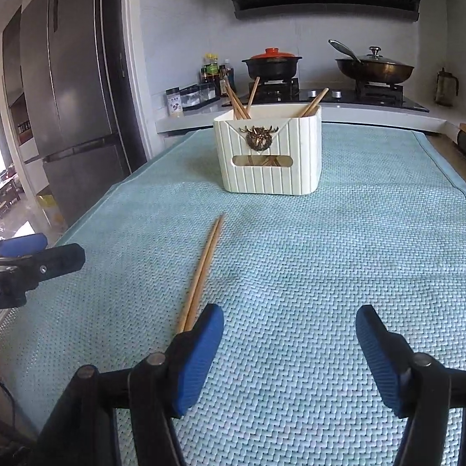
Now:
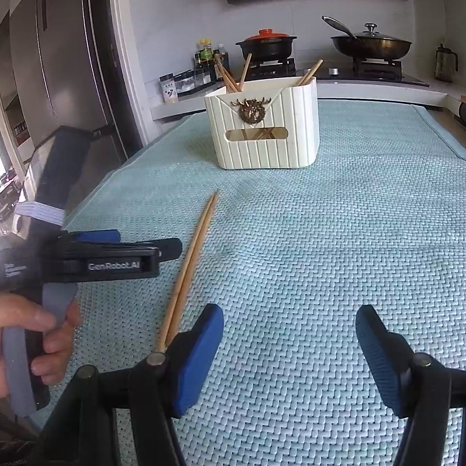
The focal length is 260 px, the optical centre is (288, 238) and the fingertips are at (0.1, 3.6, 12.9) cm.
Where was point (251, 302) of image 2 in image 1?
[256, 325]
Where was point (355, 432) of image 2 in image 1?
[348, 443]
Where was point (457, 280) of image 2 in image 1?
[446, 309]
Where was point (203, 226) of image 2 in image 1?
[210, 249]
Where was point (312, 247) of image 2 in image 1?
[312, 275]
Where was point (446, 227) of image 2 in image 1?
[438, 258]
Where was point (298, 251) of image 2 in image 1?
[300, 278]
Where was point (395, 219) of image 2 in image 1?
[391, 249]
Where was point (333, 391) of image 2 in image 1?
[330, 407]
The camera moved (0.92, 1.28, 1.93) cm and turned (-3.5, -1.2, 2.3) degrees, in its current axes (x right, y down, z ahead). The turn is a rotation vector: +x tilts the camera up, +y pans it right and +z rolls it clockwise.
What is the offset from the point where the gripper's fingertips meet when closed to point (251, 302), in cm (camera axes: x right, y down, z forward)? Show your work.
Match in image 1: (256, 325)
Lens distortion: small
Without the rotation = (256, 325) rotated by (3.5, 1.2, -2.3) degrees = (265, 309)
Shift in x = 265 − 251 = 14 px
Pixels from centre = 265 − 288 = -23 px
Depth = (focal length × move right − pixels from centre × move ahead) / shift = (260 × 0.92 − (-23) × 1.93) / 14 = (239.2 − (-44.39)) / 14 = 283.59 / 14 = 20.3 cm
Right of the camera ≈ -3.0 cm
Down from the camera ≈ 5.1 cm
From the fingertips = (right, down, depth) − fingertips = (-3.0, 5.1, 20.3) − (0.1, 3.6, 12.9) = (-3.1, 1.5, 7.4) cm
Between the fingers? no
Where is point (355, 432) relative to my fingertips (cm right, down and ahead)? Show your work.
Match in image 1: (348, 443)
Lens distortion: too large to triangulate
Estimated depth ≈ 12.4 cm
Right of the camera ≈ 4.1 cm
Down from the camera ≈ 12.0 cm
From the fingertips = (right, down, depth) − fingertips = (4.1, 12.0, 12.4) − (0.1, 3.6, 12.9) = (4.0, 8.4, -0.5) cm
Between the fingers? no
